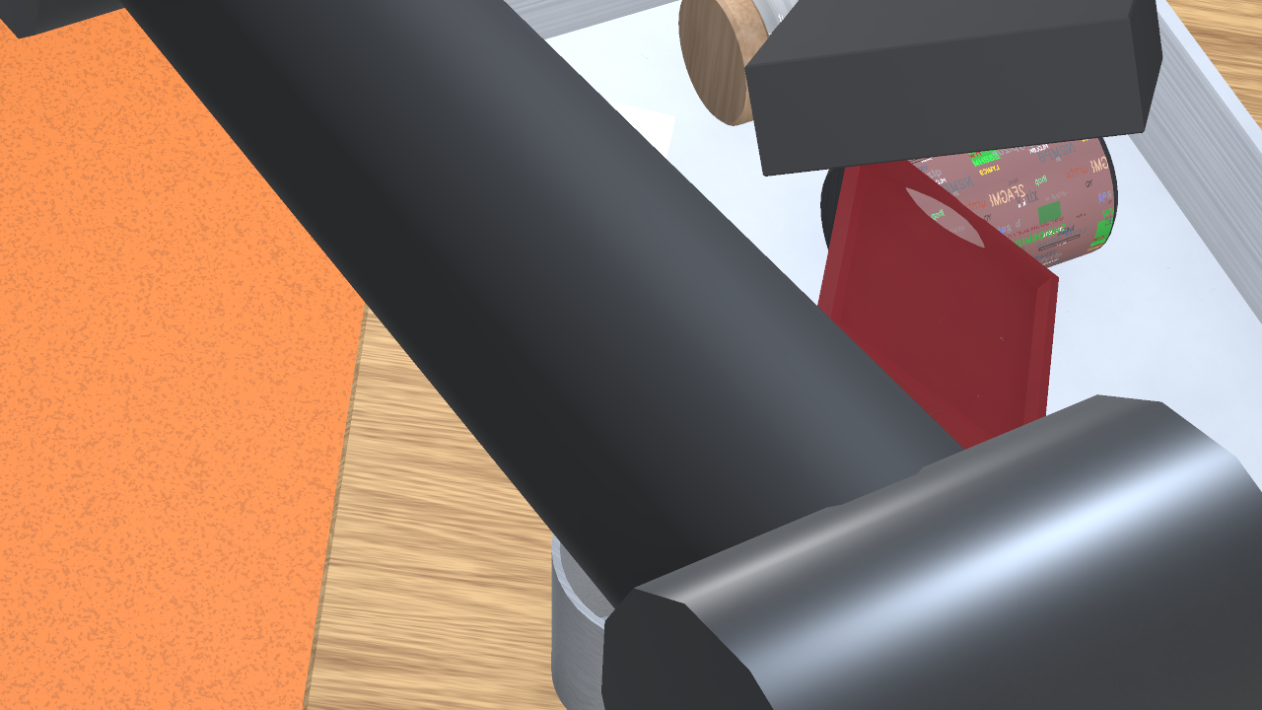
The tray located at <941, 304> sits 1.150 m from the camera.
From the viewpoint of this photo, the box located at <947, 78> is 1.101 m away.
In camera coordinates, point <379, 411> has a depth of 1.178 m.
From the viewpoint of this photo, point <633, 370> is 0.533 m away.
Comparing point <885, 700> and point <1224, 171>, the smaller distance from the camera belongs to point <885, 700>.
